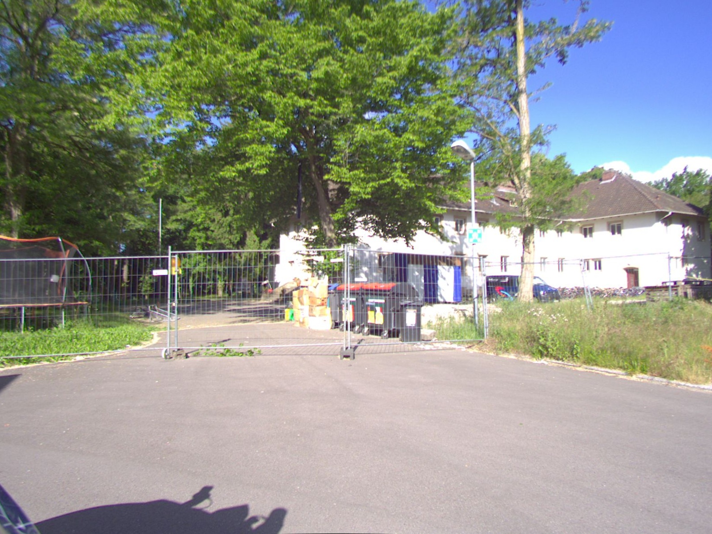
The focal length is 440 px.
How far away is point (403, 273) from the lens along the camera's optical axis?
864 inches

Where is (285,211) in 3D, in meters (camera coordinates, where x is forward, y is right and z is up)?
(18.80, -3.02, 2.30)

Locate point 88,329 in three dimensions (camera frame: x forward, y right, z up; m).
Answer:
(12.21, -7.51, -1.69)

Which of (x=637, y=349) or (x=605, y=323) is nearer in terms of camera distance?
(x=637, y=349)

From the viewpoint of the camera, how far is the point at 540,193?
735 inches

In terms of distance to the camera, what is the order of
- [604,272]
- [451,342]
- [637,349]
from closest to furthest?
[637,349], [451,342], [604,272]

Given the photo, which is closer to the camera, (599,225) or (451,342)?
(451,342)

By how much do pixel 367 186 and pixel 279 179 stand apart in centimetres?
498

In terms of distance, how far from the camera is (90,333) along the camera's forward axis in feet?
37.6

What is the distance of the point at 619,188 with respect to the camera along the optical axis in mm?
45033

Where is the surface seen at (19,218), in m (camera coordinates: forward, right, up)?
(19.02, -14.85, 2.06)

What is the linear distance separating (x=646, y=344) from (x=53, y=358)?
10.7m

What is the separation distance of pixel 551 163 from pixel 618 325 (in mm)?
11523

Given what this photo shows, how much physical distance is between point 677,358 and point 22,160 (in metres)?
23.8

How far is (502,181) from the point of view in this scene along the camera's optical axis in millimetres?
18650

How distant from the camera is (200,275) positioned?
5433 cm

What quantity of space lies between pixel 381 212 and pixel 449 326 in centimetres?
525

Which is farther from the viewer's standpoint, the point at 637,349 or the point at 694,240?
the point at 694,240

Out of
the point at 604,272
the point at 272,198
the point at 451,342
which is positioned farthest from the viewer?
the point at 604,272

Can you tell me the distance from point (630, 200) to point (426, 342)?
39.8 metres

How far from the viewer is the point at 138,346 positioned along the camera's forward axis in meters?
10.7

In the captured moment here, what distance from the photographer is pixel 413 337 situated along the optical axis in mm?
10768

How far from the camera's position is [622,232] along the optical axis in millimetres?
42047
